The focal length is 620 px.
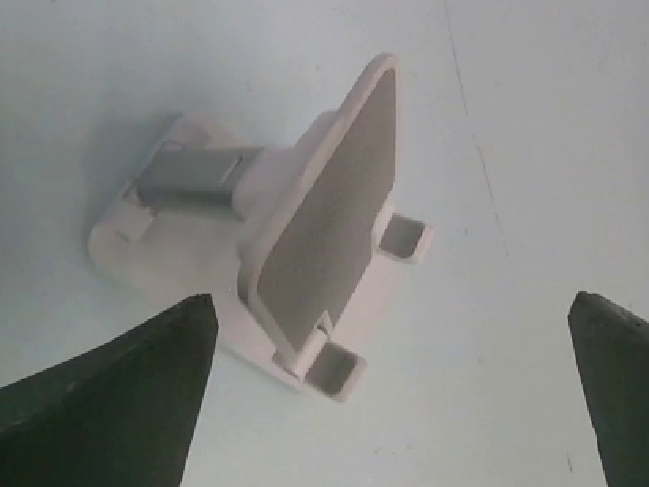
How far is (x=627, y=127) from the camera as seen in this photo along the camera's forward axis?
350 millimetres

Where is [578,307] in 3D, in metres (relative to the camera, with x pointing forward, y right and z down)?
(0.141, 0.061, 0.015)

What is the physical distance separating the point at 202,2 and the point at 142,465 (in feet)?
0.609

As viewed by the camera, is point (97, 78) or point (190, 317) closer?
point (190, 317)

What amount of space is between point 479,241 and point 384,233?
9.7cm

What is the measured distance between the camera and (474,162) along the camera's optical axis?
0.975ft

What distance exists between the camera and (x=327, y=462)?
255 millimetres

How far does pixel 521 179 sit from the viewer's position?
31.0cm

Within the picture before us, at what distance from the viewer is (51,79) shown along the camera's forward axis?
0.218 metres

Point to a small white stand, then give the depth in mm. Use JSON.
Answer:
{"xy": [307, 241], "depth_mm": 138}

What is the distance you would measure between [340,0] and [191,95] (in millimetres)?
82

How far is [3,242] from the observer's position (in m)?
0.208

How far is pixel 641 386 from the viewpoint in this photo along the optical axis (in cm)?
10.2

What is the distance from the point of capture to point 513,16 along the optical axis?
31.4 cm

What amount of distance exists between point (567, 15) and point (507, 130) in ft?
0.289

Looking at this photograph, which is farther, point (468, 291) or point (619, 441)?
point (468, 291)

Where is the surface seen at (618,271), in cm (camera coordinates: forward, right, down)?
(33.9, 16.9, 1.6)

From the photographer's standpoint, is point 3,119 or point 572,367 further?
point 572,367
